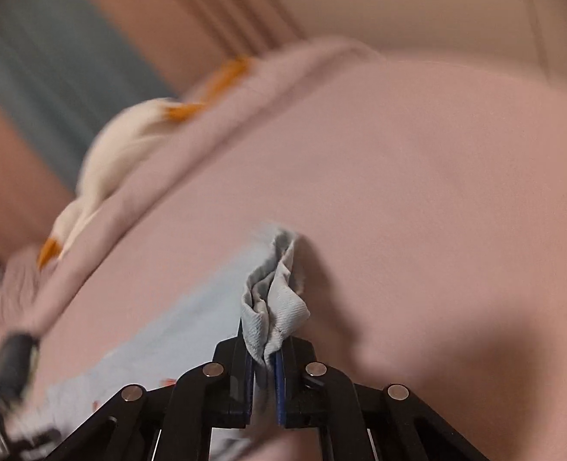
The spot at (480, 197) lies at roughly 0.146m from the camera.
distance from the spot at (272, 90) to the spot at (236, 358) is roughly 0.538m
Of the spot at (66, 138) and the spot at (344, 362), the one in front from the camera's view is the spot at (344, 362).
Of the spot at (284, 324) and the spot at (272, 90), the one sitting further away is the spot at (272, 90).
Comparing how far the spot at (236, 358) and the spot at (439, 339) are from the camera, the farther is the spot at (439, 339).
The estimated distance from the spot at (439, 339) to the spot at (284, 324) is 0.084m.
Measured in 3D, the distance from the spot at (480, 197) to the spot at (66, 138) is 1.531m.
